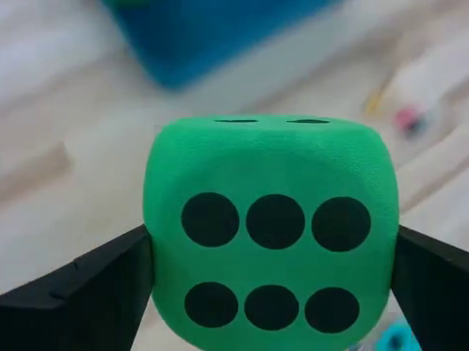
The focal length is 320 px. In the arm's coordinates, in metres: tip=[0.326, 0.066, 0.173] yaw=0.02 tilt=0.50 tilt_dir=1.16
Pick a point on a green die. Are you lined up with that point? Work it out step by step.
Green die: pixel (271, 188)
Spot straight below the gripper: (271, 233)
Error right in the image ≈ -0.007 m
Error up in the image ≈ 0.014 m
Image right, in the arm's axes = (cos(yaw), sin(yaw)) = (cos(0.02), sin(0.02)) = (1.000, 0.020)
Image up, in the arm's axes = (-sin(yaw), cos(yaw)) = (-0.020, 1.000)
Move = error right × image right + error up × image up = -0.007 × (1.000, 0.020) + 0.014 × (-0.020, 1.000) = (-0.007, 0.014) m
Goal = tip + move = (0.326, 0.066) + (-0.007, 0.014) = (0.319, 0.080) m
Length of the move = √((-0.007)² + 0.014²) = 0.016 m
Lined up (within 0.02 m)? 0.016 < 0.02, so yes
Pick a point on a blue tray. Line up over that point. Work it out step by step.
Blue tray: pixel (188, 34)
Spot straight below the gripper: (271, 233)
Error right in the image ≈ -0.022 m
Error up in the image ≈ 0.171 m
Image right, in the arm's axes = (cos(yaw), sin(yaw)) = (cos(0.02), sin(0.02)) = (1.000, 0.020)
Image up, in the arm's axes = (-sin(yaw), cos(yaw)) = (-0.020, 1.000)
Move = error right × image right + error up × image up = -0.022 × (1.000, 0.020) + 0.171 × (-0.020, 1.000) = (-0.025, 0.171) m
Goal = tip + move = (0.326, 0.066) + (-0.025, 0.171) = (0.301, 0.237) m
Length of the move = √((-0.025)² + 0.171²) = 0.173 m
Lined up before the move (within 0.02 m)? 0.173 ≥ 0.02, so no
